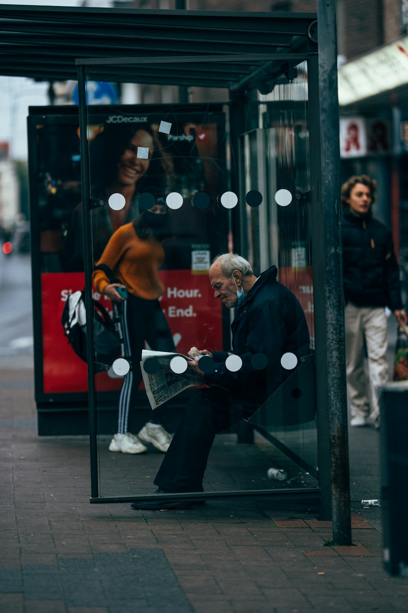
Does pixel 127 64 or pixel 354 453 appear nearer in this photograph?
pixel 127 64

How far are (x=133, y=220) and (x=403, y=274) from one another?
8.40 metres

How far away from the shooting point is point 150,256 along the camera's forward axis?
6.36m

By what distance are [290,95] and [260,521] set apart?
254cm

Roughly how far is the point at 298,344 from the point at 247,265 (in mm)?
555

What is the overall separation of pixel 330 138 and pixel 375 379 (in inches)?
143

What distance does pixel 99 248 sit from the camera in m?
5.86

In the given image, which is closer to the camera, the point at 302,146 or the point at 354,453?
the point at 302,146

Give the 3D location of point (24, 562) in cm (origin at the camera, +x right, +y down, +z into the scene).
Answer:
(-86, 123, 433)

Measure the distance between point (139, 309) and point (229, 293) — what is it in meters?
1.20

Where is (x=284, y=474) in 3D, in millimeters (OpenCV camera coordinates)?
(537, 1110, 5980)

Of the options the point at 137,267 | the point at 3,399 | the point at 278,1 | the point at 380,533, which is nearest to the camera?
the point at 380,533

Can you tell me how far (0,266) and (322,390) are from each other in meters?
49.1

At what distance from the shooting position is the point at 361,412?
314 inches

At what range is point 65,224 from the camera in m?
7.28

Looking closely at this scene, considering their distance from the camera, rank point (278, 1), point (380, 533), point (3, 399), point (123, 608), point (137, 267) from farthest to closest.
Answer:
point (278, 1), point (3, 399), point (137, 267), point (380, 533), point (123, 608)

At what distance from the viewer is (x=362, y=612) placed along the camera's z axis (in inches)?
148

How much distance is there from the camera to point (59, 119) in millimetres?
7137

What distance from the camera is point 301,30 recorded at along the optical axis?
511 centimetres

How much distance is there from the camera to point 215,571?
4258mm

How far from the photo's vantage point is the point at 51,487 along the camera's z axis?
19.1 ft

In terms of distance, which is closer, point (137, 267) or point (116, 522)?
point (116, 522)

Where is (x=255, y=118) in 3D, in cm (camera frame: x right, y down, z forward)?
(34, -125, 602)
